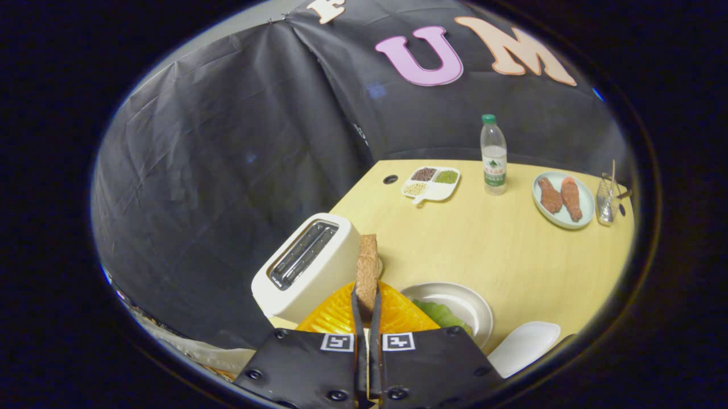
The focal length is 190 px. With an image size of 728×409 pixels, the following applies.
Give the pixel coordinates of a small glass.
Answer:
(606,199)

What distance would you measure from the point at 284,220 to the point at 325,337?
2.568 ft

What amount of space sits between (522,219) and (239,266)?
1.016 meters

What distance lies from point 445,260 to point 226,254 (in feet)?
2.672

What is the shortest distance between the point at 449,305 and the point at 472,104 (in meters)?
0.671

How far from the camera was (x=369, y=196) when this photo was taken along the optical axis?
62.8 cm

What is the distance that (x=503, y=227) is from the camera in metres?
0.329

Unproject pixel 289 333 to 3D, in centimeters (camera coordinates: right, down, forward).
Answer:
(-3.6, 6.3, 6.1)

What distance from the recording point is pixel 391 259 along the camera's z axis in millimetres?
403

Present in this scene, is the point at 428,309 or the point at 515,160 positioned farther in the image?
the point at 515,160

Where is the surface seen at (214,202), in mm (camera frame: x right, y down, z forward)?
(-607, -42, 544)

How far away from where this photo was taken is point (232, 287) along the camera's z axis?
24.86 inches

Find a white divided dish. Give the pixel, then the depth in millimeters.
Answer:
(431, 185), 507 millimeters

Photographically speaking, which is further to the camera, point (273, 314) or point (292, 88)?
point (292, 88)

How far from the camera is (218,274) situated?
1.917 feet

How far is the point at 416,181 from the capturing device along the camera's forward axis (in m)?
0.550

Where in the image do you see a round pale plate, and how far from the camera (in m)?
[474,301], 0.238 m

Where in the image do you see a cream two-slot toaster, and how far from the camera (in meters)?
[307, 267], 0.245 meters

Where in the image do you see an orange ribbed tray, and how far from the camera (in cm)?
(335, 318), 8.3 cm

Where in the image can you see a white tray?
(526, 343)

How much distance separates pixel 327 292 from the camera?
0.252 metres

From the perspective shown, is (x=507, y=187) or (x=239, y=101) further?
(x=239, y=101)

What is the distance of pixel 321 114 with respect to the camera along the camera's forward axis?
2.288 feet
